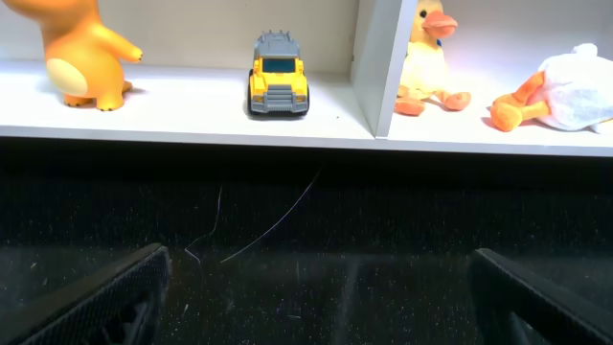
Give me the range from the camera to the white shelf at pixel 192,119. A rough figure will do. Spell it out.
three hundred ten millimetres
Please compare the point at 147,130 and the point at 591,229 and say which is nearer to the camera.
the point at 147,130
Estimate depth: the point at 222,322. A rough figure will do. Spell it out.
two hundred thirty-three millimetres
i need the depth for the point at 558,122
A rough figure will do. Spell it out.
three hundred seven millimetres
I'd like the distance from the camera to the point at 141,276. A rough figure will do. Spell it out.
eighty-three millimetres
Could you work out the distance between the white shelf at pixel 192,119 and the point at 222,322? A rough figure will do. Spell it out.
one hundred ninety millimetres
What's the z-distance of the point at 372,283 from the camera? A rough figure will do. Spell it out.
two hundred seventy millimetres
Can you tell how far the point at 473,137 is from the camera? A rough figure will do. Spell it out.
three hundred three millimetres
